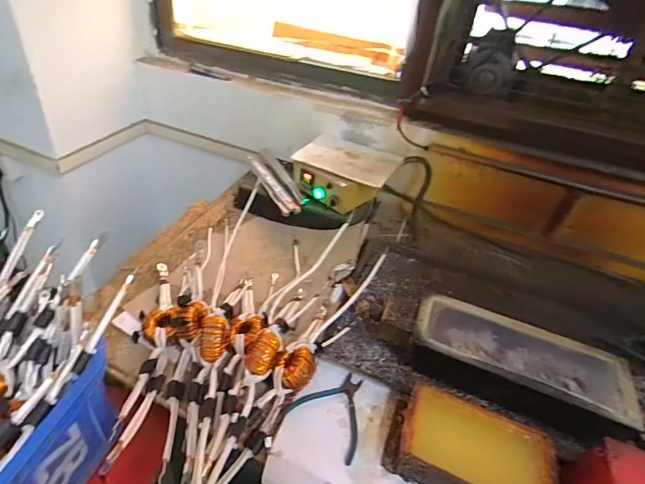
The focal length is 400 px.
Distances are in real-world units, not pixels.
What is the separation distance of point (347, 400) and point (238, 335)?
0.741 feet

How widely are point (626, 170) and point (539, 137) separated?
0.232 m

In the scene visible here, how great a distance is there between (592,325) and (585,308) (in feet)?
0.138

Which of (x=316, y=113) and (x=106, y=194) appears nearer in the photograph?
(x=316, y=113)

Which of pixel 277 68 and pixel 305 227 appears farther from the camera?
pixel 277 68

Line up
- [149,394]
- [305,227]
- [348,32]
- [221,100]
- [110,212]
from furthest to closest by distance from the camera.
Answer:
1. [110,212]
2. [221,100]
3. [348,32]
4. [305,227]
5. [149,394]

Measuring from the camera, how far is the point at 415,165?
3.921 ft

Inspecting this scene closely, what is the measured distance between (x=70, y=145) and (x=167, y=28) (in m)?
0.518

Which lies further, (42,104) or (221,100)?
(221,100)

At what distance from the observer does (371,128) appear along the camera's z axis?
113.7 centimetres

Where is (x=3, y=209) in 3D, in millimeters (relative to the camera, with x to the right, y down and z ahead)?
(-1210, -123, 1399)

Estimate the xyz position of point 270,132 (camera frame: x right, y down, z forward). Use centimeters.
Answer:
(-17.6, -36.2, 130.7)

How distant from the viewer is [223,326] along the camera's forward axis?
0.694 meters

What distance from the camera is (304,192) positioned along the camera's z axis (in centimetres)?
109.9

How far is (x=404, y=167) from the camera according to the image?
1221 mm

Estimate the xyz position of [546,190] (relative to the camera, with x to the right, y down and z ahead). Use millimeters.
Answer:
(559, -130, 1069)

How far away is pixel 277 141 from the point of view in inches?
51.34

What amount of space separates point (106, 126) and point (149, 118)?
159mm

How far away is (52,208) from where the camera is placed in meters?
1.352

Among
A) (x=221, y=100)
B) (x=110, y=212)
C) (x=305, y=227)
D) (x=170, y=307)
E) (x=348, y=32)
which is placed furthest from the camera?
(x=110, y=212)

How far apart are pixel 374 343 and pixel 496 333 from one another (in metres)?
0.215

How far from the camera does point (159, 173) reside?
1467mm

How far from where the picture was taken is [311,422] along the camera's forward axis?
653 millimetres
